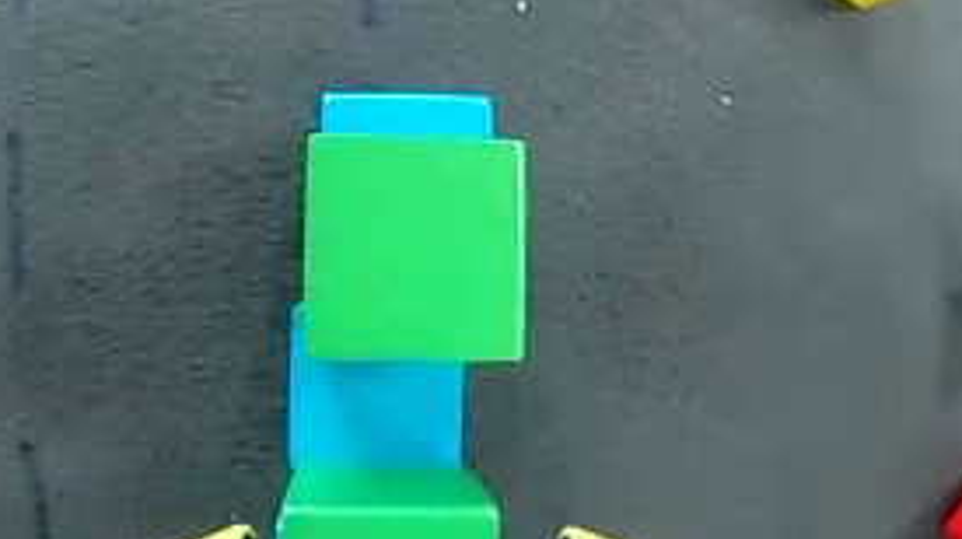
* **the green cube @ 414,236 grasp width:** 0.030 metres.
